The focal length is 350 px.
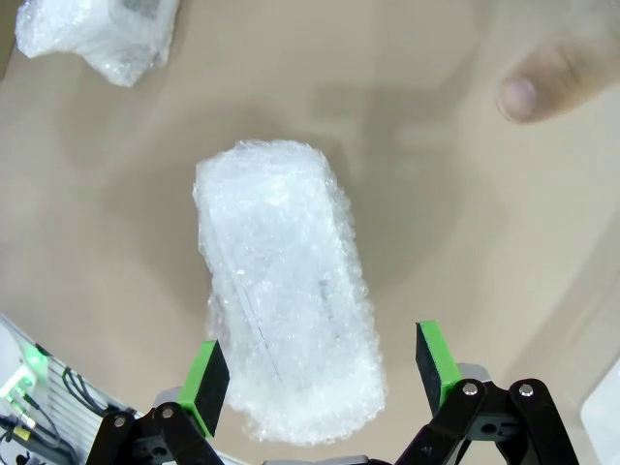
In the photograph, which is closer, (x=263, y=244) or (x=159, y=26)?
(x=263, y=244)

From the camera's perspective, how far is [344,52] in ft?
0.602

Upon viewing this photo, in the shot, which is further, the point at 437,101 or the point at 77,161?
the point at 77,161

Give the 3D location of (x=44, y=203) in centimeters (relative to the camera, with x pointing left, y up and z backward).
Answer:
(21.4, 2.8, -22.0)

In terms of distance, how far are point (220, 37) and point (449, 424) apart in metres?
0.220

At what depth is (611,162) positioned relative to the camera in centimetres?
19.0

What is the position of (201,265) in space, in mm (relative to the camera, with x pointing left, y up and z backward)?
(76, -18, -229)

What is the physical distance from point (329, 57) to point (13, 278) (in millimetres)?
332

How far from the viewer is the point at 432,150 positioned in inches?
7.83

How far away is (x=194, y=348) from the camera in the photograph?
0.252 metres

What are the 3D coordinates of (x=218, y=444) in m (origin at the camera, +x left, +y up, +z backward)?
(0.091, -0.195, -0.288)

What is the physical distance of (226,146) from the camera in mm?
204

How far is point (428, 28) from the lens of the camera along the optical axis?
0.175m

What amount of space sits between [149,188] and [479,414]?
0.719ft

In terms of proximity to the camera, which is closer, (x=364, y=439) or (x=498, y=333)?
(x=498, y=333)

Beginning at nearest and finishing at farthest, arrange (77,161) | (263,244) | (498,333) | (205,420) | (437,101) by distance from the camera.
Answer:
(205,420)
(263,244)
(437,101)
(77,161)
(498,333)

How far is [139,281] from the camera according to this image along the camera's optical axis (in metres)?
0.236

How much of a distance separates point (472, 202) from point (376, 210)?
6.3cm

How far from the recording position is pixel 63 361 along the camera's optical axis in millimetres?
271

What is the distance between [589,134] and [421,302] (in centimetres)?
17.4

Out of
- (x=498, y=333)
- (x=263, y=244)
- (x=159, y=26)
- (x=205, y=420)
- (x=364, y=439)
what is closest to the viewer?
(x=205, y=420)

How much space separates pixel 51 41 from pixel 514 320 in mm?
335

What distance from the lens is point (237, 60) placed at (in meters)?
0.187
